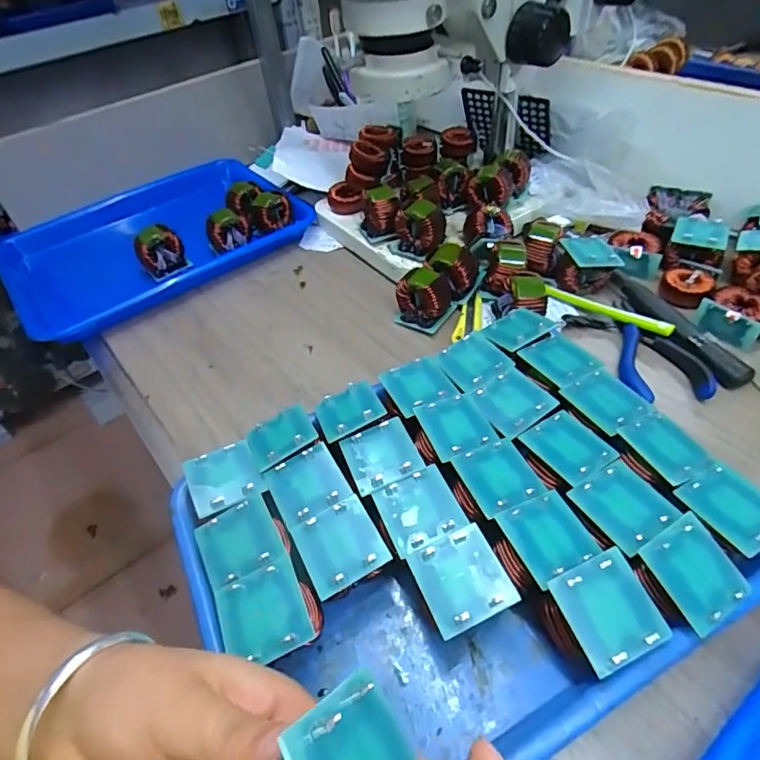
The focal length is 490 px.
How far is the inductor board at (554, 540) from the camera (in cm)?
28.1
